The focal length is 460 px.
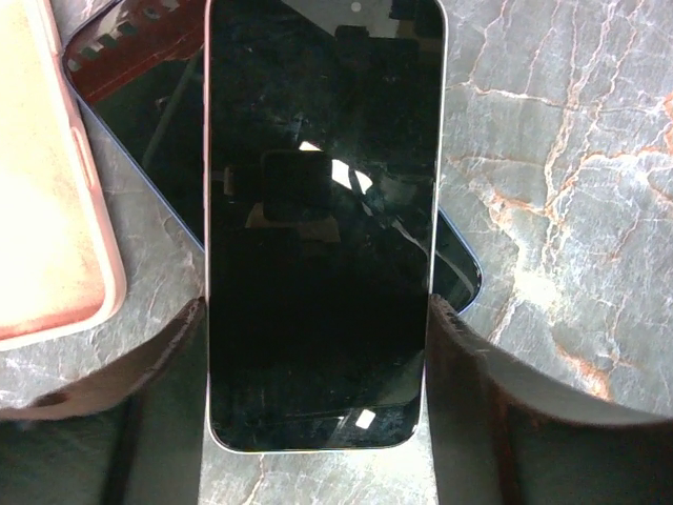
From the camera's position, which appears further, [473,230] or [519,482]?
[473,230]

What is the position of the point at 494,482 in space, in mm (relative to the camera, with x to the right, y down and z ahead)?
(28, 41, 80)

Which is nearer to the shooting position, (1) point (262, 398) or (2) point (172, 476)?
(2) point (172, 476)

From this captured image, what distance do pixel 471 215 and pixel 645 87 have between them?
75 millimetres

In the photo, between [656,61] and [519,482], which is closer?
[519,482]

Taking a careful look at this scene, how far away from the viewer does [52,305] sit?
153 mm

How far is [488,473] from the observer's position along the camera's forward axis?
0.272ft

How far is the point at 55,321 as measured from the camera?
0.501 ft

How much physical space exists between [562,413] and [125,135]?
0.138m

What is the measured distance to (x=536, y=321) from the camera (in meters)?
0.166

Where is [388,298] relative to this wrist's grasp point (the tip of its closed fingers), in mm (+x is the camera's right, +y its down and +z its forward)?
(21, -5, -9)

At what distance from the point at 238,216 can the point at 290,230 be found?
0.016 m

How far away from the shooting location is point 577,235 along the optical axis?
0.536 feet

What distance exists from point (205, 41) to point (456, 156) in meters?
0.088

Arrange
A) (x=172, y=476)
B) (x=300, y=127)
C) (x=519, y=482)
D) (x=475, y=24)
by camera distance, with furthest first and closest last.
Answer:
1. (x=475, y=24)
2. (x=300, y=127)
3. (x=172, y=476)
4. (x=519, y=482)

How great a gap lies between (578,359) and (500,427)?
11.0 centimetres

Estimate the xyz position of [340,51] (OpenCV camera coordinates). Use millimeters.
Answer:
(1, -58, 131)

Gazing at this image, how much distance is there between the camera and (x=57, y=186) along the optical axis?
14.6cm

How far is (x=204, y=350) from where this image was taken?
11.7cm

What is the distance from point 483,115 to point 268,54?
0.076 m

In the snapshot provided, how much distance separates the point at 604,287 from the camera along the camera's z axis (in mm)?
166

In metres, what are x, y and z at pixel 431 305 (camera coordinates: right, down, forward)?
(0.028, 0.016, 0.135)

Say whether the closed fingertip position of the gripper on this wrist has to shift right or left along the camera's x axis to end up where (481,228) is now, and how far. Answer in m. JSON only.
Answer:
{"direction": "right", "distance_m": 0.055}

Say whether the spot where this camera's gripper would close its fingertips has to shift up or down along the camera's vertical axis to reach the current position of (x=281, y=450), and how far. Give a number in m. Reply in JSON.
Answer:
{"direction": "down", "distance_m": 0.044}

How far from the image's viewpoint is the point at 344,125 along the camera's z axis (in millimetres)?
133

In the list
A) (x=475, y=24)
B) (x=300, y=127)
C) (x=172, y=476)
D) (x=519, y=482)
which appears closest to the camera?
(x=519, y=482)

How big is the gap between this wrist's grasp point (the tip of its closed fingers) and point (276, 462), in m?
0.062
